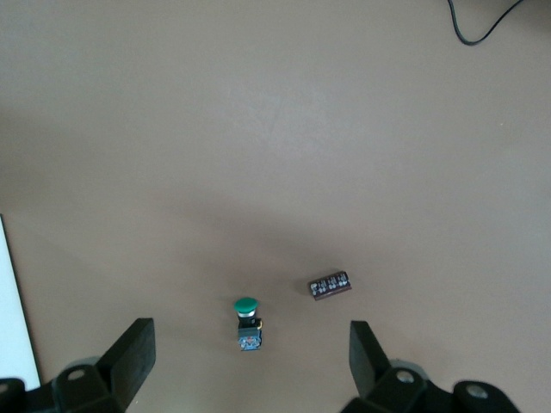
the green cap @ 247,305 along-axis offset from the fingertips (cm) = 36
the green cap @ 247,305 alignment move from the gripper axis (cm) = left by 3, then down by 14
